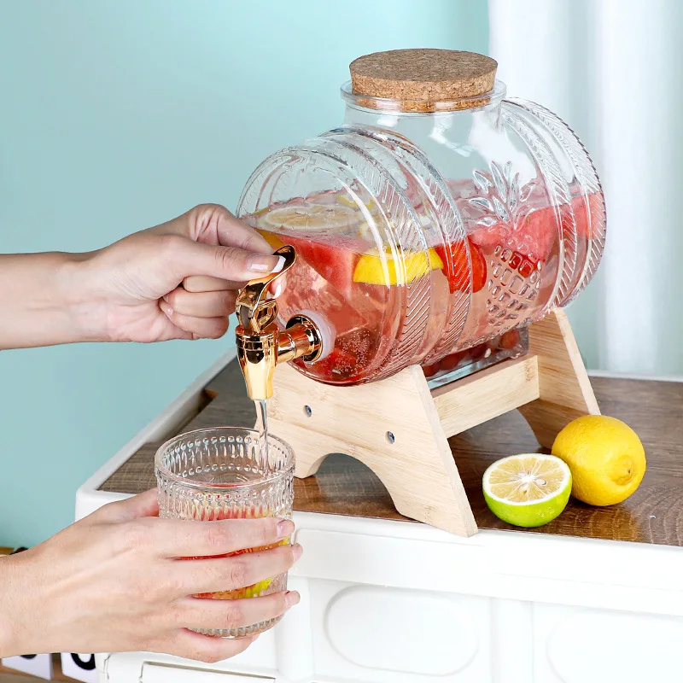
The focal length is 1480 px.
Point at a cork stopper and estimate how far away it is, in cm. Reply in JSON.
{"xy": [423, 79], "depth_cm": 85.3}
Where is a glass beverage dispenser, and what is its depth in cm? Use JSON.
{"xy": [419, 226], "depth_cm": 82.4}
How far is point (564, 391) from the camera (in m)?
0.96
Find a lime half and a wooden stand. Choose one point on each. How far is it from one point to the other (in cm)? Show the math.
Lime half: pixel (528, 488), depth ≈ 88.3 cm
Wooden stand: pixel (429, 420), depth ≈ 86.2 cm
Gap across the image ≈ 7.3 cm
Depth gap = 88.3 - 86.2 = 2.1 cm
Straight-line distance = √(gap across the image² + depth gap²) = √(7.3² + 2.1²) = 7.6 cm
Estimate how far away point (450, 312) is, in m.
0.85
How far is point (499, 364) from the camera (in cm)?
94.8
